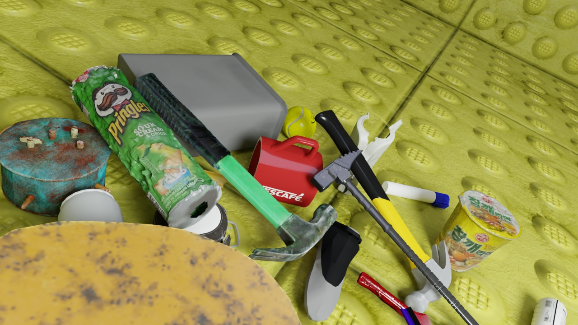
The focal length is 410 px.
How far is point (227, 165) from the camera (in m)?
0.53
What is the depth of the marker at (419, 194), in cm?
77.1
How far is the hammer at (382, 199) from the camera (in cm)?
62.8
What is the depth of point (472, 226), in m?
0.60
